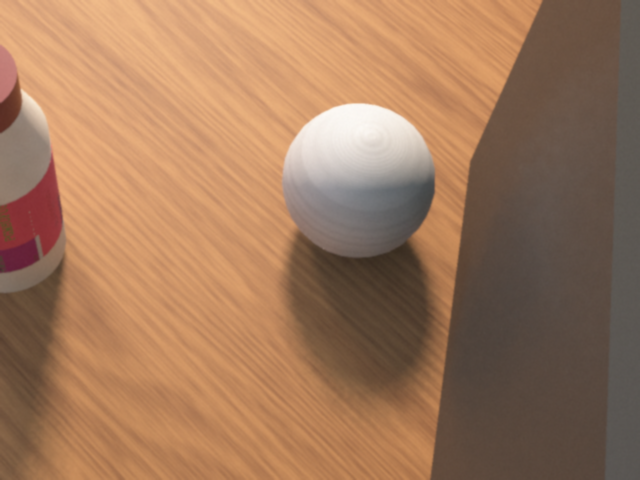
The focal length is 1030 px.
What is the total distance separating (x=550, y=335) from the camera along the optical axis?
0.241 metres

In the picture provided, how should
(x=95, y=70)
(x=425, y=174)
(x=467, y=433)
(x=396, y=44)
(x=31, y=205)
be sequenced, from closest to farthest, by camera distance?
(x=467, y=433) < (x=31, y=205) < (x=425, y=174) < (x=95, y=70) < (x=396, y=44)

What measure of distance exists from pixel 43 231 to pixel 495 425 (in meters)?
0.169

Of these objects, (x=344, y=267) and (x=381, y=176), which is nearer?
(x=381, y=176)

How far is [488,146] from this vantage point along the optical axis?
38.9 cm

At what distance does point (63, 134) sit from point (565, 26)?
0.675 ft

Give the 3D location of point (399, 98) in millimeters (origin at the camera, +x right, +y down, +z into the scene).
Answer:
(34, -61, 439)

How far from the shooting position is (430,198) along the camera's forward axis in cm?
37.0

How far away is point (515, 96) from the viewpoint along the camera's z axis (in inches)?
13.99

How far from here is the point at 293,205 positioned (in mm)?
368

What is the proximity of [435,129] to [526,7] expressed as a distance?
88mm

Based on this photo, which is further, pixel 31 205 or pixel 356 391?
pixel 356 391

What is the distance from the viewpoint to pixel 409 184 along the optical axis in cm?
35.8

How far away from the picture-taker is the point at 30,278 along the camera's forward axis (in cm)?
36.8

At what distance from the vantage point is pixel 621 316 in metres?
0.200

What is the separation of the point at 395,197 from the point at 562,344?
0.443 feet

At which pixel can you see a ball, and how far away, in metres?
(358,180), 0.352 metres

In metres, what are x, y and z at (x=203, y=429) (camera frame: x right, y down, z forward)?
(-0.040, 0.065, 0.354)
